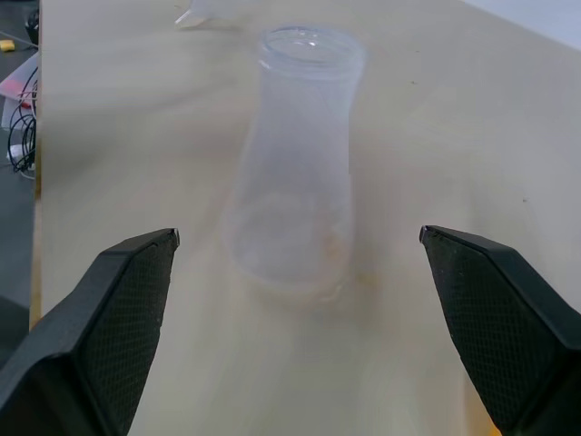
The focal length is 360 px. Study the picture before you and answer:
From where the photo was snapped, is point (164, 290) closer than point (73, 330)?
No

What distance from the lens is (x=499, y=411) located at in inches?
2.65

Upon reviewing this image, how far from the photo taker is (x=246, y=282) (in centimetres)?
20.8

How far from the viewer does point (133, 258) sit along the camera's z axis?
0.237 feet

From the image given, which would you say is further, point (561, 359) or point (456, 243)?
point (456, 243)

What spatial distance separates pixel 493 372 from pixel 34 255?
0.750 feet

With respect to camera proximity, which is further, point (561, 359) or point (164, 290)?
point (164, 290)

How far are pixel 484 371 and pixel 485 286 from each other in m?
0.017

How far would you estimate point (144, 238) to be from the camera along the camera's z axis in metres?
0.087

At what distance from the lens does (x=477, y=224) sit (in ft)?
0.838

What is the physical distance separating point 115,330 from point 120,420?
1.8 cm

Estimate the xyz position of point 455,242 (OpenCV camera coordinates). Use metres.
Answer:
(0.040, 0.006, 0.085)

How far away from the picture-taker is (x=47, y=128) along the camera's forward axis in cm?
28.0

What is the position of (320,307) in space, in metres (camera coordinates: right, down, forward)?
(0.019, 0.051, 0.201)

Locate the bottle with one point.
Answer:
(295, 163)

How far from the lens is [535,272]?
6.8cm

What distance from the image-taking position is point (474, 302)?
2.98 inches
